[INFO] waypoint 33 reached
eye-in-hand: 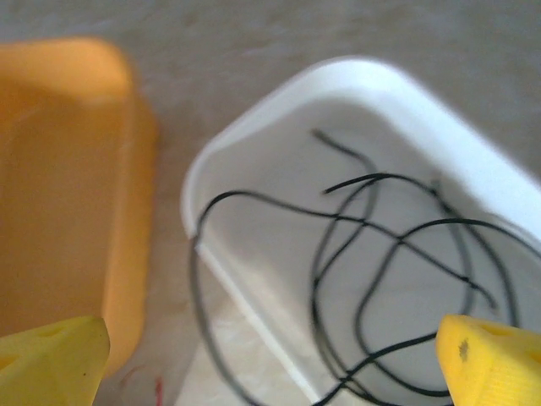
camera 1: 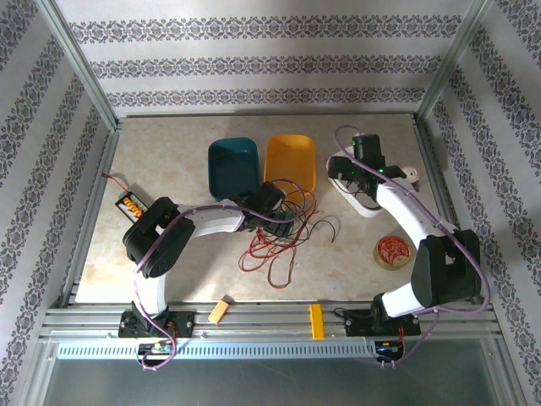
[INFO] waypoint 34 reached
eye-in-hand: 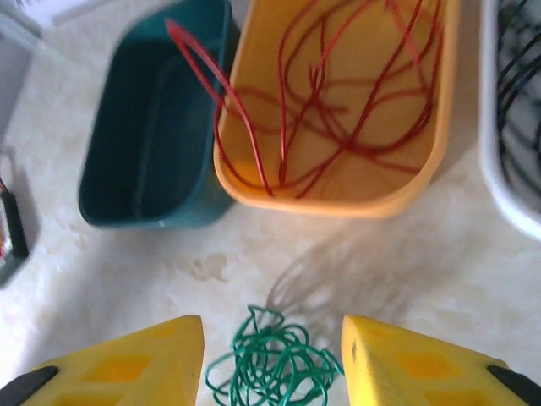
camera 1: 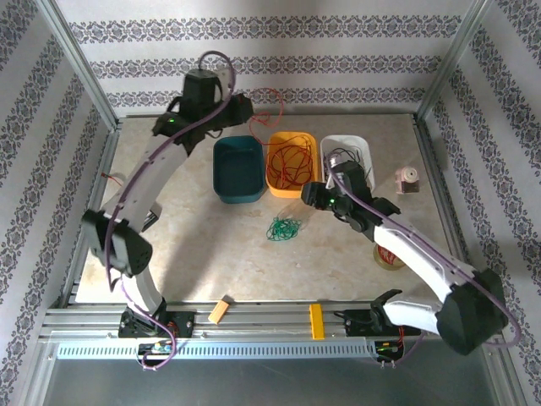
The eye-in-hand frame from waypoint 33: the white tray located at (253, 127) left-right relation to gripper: Left
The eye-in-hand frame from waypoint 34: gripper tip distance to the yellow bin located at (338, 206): 129 mm
